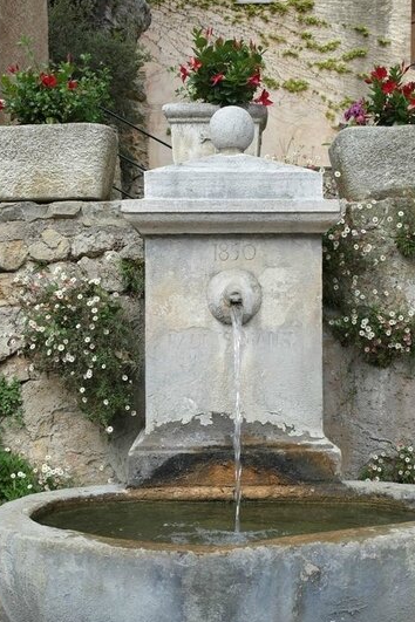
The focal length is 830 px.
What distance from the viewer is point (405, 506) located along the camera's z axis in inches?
94.0

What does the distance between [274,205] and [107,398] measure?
1.06 meters

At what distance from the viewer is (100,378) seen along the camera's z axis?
3.23m

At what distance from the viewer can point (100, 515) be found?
7.80 feet

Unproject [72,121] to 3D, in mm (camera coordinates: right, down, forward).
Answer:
(-582, -816, 3618)

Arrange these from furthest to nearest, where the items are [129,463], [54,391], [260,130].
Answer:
1. [260,130]
2. [54,391]
3. [129,463]

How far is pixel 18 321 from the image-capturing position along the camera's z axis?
344cm

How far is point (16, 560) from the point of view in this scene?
6.25 feet

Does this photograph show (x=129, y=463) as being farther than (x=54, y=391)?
No

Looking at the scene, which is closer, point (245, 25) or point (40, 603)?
point (40, 603)

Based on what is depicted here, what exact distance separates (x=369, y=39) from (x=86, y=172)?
26.9ft

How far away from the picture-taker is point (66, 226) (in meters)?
3.47

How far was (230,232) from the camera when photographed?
9.03 ft

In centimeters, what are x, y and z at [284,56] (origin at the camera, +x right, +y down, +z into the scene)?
(98, -324, 1071)

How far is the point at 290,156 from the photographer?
32.7ft

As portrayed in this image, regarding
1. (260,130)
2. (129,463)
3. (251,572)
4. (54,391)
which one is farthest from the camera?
(260,130)

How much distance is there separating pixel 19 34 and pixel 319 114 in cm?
479

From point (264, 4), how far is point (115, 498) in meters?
9.48

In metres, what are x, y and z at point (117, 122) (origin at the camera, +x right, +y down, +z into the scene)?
(-1.06, -2.22, 9.92)

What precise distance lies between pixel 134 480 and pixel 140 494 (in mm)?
99

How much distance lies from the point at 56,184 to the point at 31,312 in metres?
0.54

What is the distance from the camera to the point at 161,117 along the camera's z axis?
35.9 ft

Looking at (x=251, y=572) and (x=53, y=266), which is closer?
(x=251, y=572)
